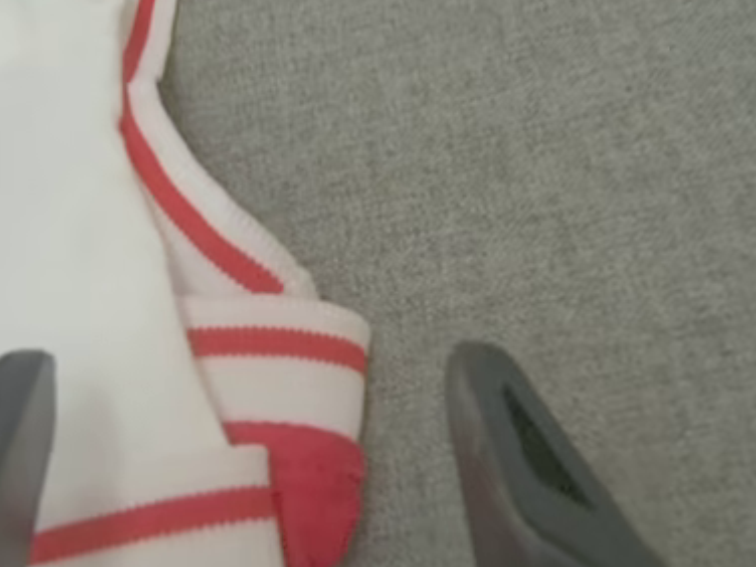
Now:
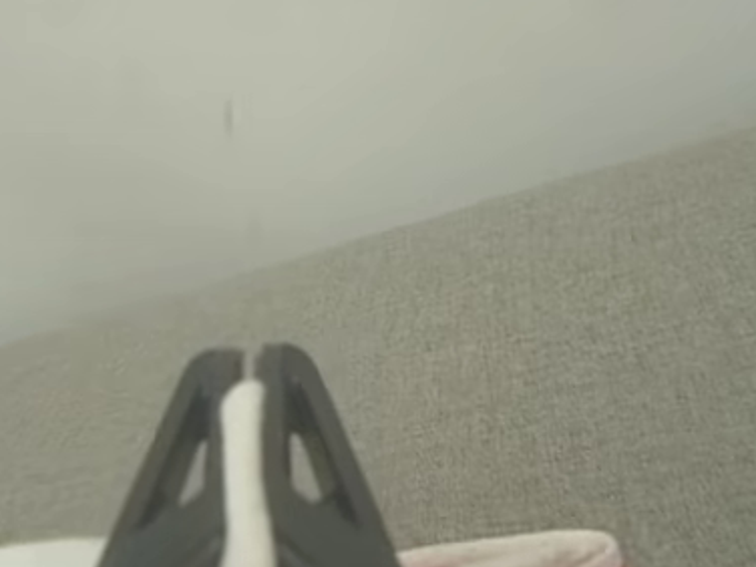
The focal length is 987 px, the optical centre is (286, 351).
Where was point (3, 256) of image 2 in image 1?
out of view
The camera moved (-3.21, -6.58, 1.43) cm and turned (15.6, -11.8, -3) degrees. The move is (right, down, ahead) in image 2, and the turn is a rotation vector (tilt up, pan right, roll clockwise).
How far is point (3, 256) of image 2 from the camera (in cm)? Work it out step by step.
Match in image 1: out of view, so can't triangulate
Depth ≈ 54.2 cm
